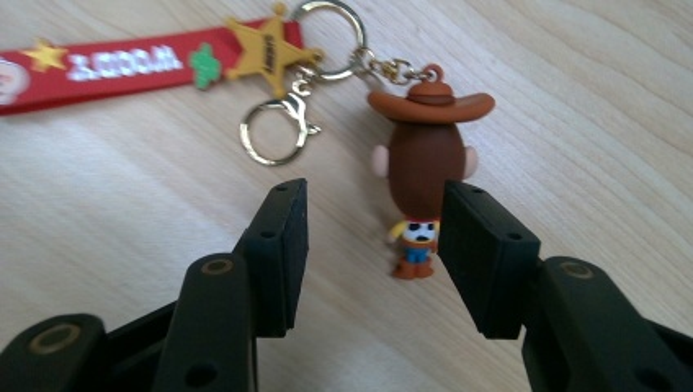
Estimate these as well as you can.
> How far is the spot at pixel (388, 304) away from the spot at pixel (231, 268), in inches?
3.5 inches
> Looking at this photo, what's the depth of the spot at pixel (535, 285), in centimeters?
7.0 centimeters
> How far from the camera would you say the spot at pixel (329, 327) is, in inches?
5.5 inches
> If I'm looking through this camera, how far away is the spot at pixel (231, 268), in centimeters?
6.8 centimeters
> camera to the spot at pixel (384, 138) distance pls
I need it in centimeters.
13.8 centimeters
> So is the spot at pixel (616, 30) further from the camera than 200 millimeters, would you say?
Nope
